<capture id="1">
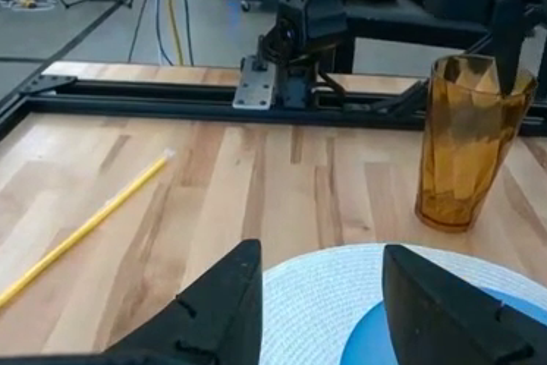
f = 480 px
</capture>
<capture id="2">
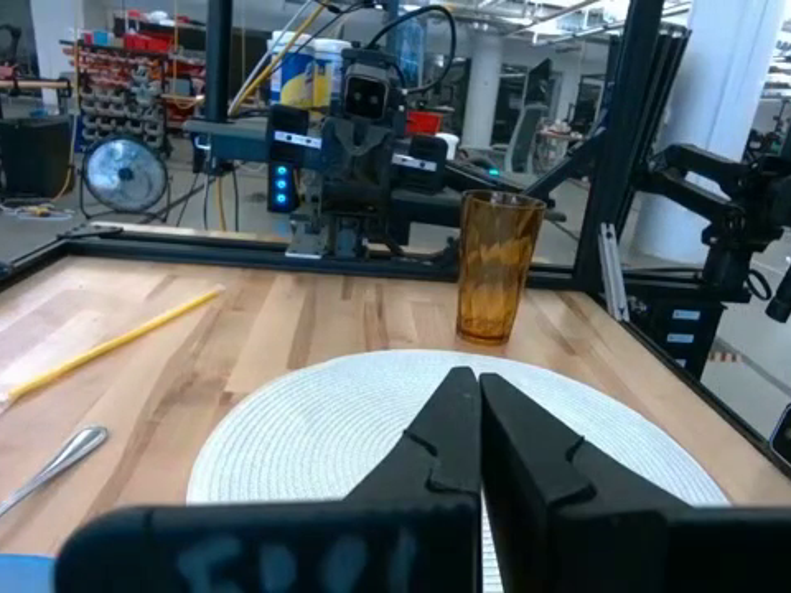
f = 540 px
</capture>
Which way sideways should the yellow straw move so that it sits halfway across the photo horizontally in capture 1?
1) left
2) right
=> 2) right
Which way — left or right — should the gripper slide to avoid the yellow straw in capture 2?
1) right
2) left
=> 1) right
